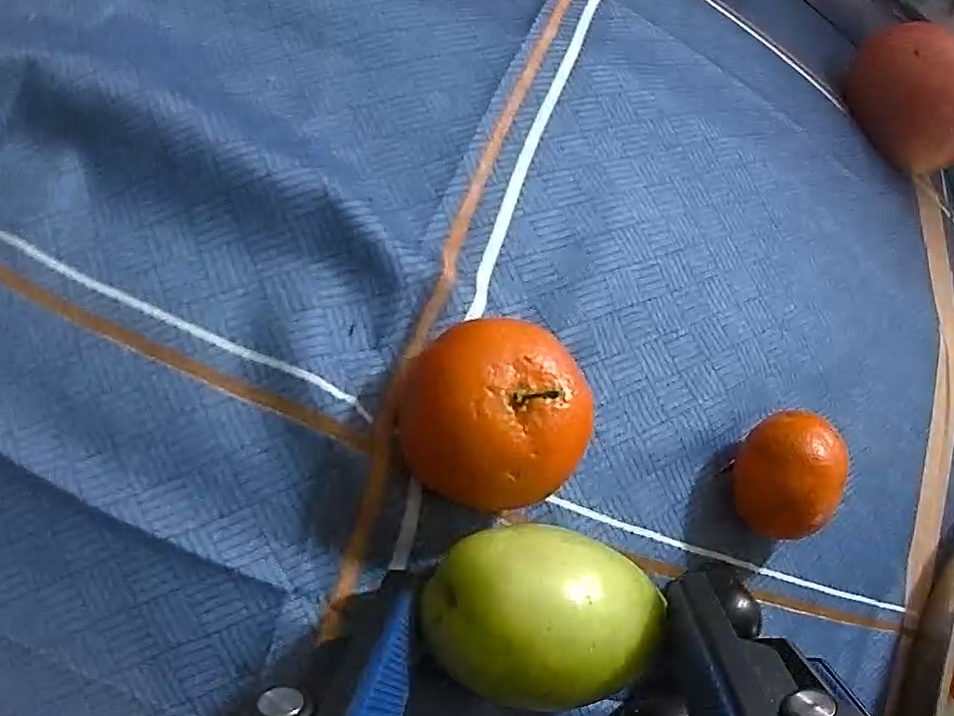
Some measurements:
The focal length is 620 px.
Question: Suppose the smooth oval green fruit located at (544, 618) gets packed so it sits right over the smaller orange located at (790, 475). In the photo, does the smooth oval green fruit located at (544, 618) move left or right?
[a] left
[b] right
Answer: b

Question: One person says the large round orange located at (496, 412) is left of the smaller orange located at (790, 475) in the camera view; another says right. Which word did the correct person use: left or right?
[a] left
[b] right
Answer: a

Question: A helper must lay a rope straight from the camera to one object. Which requires the shortest rope, the smooth oval green fruit located at (544, 618) or the smaller orange located at (790, 475)?
[a] the smooth oval green fruit
[b] the smaller orange
Answer: a

